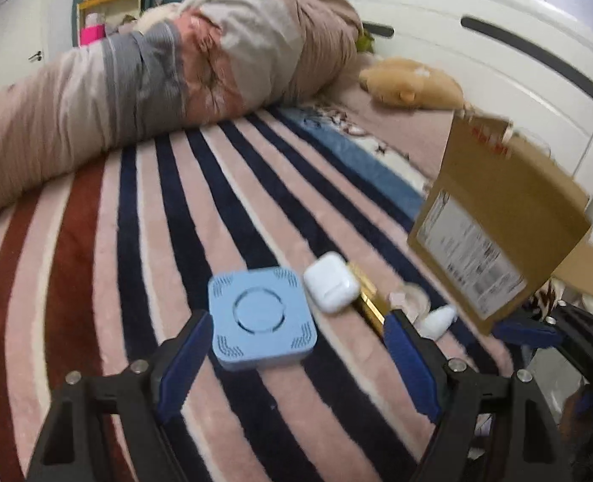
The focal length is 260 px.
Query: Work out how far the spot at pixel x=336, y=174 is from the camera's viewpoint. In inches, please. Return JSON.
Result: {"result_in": 15.6}
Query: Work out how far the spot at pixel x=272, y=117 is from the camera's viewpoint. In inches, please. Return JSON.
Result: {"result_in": 21.5}
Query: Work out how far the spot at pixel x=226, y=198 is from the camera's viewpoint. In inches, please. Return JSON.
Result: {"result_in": 13.0}
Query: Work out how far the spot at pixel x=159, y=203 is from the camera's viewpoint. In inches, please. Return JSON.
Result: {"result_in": 12.4}
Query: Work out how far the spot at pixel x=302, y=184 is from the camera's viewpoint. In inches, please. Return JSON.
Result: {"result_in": 14.4}
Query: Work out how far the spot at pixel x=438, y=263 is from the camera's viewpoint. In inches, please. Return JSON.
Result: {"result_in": 10.3}
